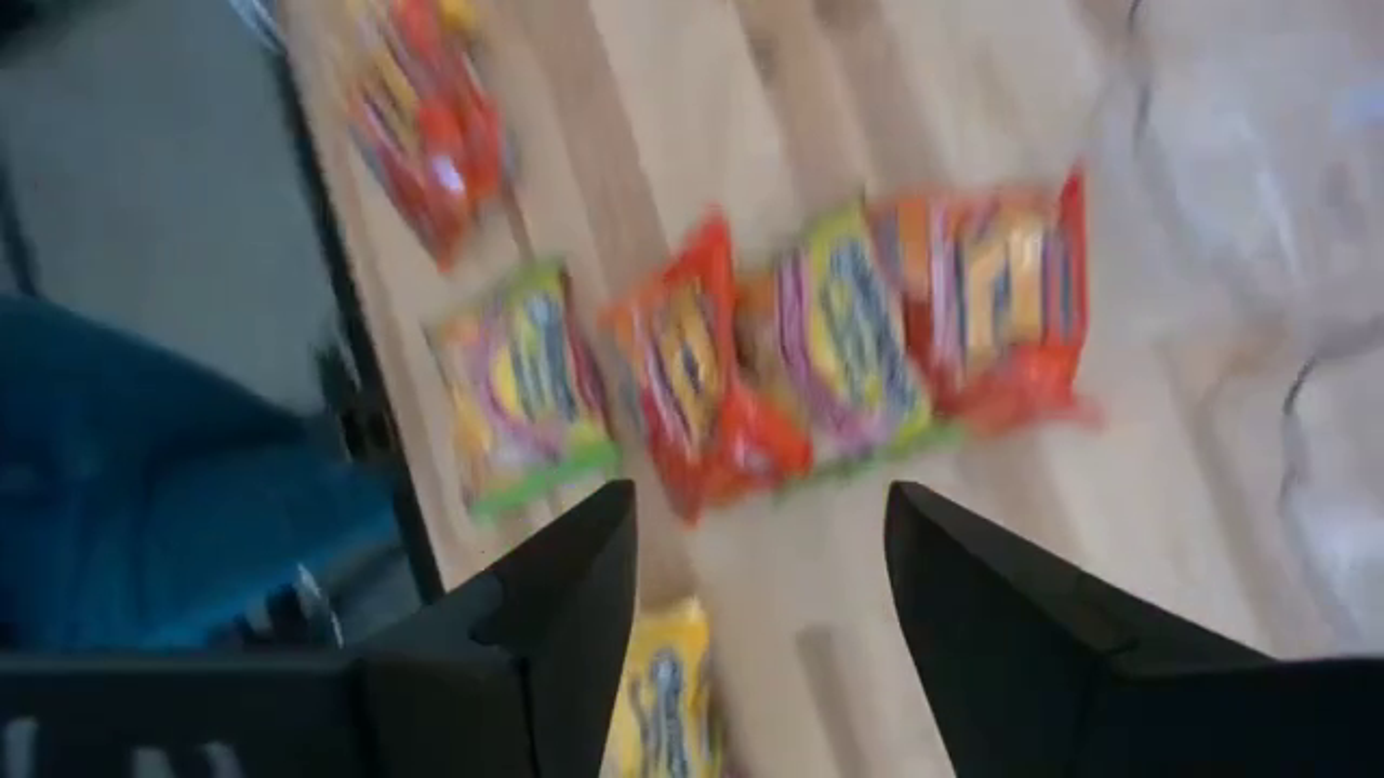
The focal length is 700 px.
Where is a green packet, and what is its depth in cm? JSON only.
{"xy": [530, 424], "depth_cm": 42.9}
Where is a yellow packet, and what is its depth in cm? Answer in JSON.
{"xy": [664, 744], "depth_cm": 38.5}
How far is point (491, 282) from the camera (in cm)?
47.4
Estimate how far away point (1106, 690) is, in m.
0.056
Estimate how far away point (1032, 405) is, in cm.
35.3
